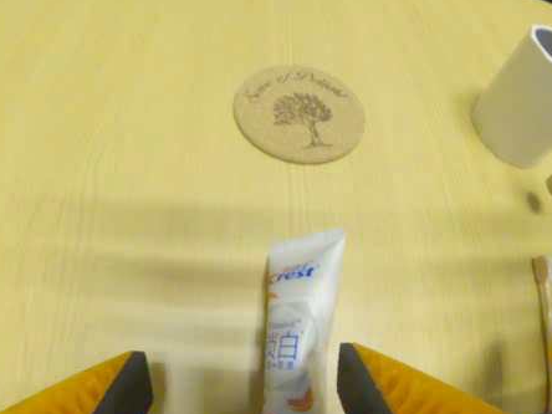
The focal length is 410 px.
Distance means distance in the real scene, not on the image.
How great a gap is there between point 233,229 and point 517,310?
0.202 m

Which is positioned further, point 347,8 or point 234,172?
point 347,8

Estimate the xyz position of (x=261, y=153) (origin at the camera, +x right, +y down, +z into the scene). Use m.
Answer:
(-0.009, -0.040, 0.261)

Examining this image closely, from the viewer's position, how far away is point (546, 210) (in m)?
0.272

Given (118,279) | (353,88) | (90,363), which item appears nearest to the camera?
(90,363)

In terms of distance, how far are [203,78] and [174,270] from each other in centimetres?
17.0

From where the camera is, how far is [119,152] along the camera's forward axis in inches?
9.74

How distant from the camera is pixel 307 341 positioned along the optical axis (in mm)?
176

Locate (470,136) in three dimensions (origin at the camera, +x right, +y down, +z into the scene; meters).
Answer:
(0.163, -0.065, 0.299)

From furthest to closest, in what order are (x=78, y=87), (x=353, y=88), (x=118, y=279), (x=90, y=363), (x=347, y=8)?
(x=347, y=8)
(x=353, y=88)
(x=78, y=87)
(x=118, y=279)
(x=90, y=363)

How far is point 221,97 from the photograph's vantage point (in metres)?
0.281

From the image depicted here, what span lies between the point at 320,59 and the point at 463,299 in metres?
0.242

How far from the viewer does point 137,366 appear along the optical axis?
0.135 metres

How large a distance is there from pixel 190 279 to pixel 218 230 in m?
0.037

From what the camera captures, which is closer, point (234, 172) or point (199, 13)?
point (234, 172)

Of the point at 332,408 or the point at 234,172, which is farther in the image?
the point at 234,172

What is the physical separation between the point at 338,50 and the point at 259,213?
197 millimetres

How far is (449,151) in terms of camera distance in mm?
286

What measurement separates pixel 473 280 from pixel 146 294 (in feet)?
0.664

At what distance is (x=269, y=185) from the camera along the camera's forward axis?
0.819 ft

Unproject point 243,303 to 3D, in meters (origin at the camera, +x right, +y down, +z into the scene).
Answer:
(-0.017, 0.060, 0.211)

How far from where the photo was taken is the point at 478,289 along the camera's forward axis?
0.763 ft

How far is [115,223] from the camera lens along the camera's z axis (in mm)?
223
